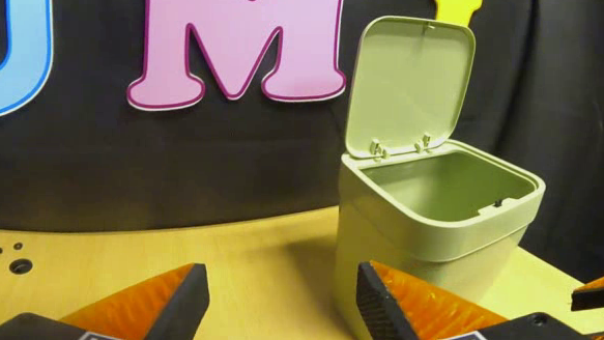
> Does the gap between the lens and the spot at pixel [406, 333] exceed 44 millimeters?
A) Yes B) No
A
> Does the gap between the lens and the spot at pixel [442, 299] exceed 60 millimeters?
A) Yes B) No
A
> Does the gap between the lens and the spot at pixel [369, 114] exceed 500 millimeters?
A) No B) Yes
A
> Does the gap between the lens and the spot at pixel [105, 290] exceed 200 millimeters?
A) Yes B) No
A
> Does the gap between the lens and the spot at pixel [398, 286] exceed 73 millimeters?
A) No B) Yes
B
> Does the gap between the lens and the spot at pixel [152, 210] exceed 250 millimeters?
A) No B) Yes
B
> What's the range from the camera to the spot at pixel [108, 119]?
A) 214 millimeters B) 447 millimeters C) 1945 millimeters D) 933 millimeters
B
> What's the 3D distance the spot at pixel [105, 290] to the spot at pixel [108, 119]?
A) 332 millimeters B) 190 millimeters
A
